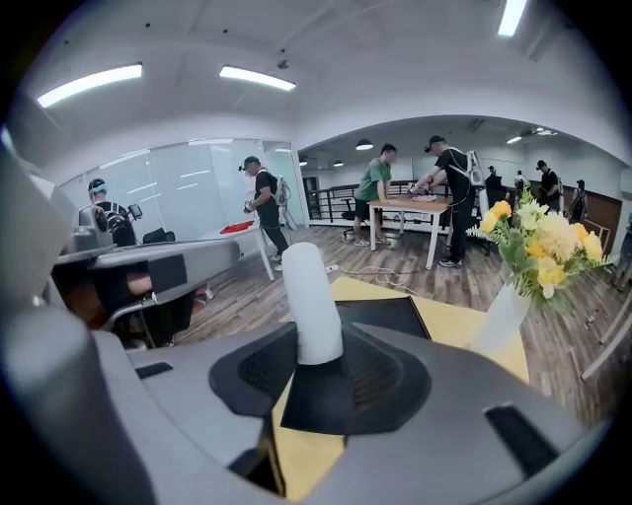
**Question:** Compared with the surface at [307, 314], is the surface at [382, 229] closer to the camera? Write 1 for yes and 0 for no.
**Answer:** 0

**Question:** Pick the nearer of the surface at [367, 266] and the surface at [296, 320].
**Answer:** surface at [296, 320]

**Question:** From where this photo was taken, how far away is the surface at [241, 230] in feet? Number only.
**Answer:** 5.6

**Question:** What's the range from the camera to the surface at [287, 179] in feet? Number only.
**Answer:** 11.9

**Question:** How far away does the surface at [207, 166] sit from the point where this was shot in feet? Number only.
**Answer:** 6.9

